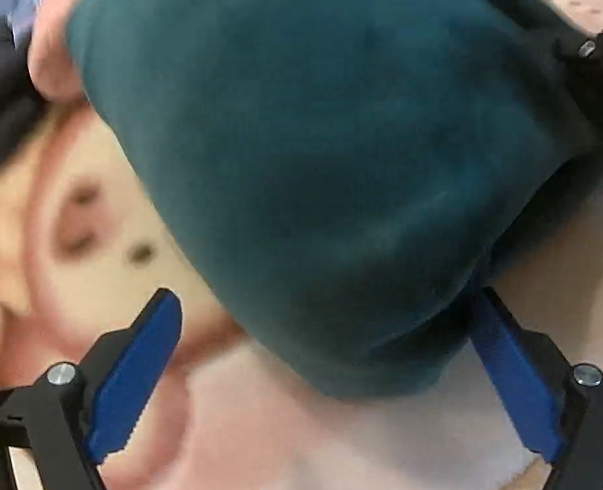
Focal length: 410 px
Range to the spot at pixel (363, 217)? Tell me briefly.
10.1 cm or so.
Work out how far the spot at pixel (160, 403) is from the camera's viewpoint. Tell me briefly.
About 17.8 cm.
How much is the distance from the spot at pixel (36, 88) to the spot at pixel (212, 309)? Tell me briefly.
Around 27.0 cm, point to point.
Is the spot at pixel (414, 263) nearer to the point the photo was taken from than the spot at pixel (36, 88)? (Y/N)
Y
Seen from the camera, which is farther off, the spot at pixel (212, 309) or the spot at pixel (20, 103)? Tell me briefly.
It would be the spot at pixel (20, 103).
